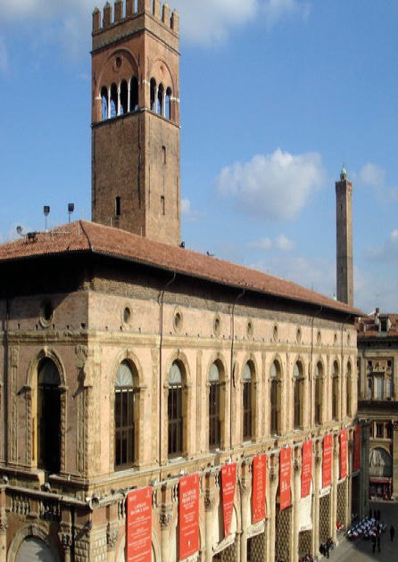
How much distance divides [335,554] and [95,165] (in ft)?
84.6

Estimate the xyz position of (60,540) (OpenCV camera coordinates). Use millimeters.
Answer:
(-4427, 8271, 21344)

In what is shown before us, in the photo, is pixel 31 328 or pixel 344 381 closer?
pixel 31 328

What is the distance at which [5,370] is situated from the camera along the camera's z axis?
23844 millimetres

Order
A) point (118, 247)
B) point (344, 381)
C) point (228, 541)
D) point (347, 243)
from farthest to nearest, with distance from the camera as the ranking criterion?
point (347, 243) > point (344, 381) > point (228, 541) > point (118, 247)

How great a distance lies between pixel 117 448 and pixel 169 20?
931 inches

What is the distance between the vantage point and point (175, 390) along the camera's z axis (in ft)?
86.2

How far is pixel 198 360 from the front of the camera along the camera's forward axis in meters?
27.3

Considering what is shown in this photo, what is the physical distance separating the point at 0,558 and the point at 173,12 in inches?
1098

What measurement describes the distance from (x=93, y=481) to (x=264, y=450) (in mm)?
13203

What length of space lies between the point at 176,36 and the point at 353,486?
31347 mm

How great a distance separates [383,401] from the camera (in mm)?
56781

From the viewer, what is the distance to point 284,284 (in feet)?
128

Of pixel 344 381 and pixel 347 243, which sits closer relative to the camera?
pixel 344 381

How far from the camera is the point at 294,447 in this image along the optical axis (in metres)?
35.4

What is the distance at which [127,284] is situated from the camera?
23.3m

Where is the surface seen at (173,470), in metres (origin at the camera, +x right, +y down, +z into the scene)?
(-0.96, 7.16, 25.25)

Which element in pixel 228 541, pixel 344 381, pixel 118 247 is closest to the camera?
pixel 118 247

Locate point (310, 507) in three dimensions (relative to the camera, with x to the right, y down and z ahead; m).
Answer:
(6.25, 12.62, 37.31)

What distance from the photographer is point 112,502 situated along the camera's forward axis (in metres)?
21.5

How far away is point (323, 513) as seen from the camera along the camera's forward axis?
4019 cm

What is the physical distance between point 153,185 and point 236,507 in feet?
51.9
